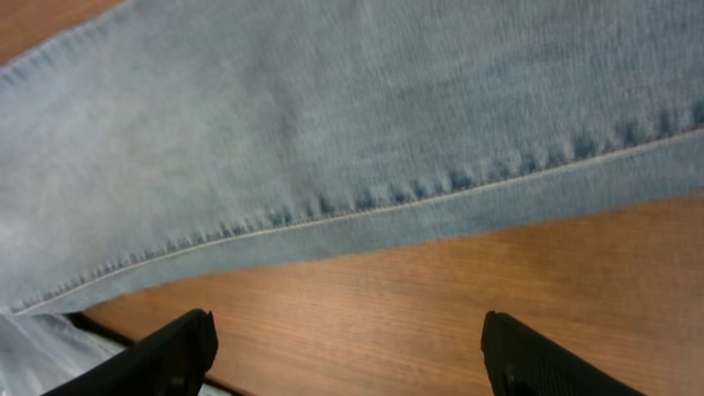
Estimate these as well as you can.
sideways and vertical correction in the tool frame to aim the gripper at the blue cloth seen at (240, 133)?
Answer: 6.1 centimetres left, then 2.1 centimetres up
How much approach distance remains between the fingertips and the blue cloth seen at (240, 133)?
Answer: 12.2 centimetres
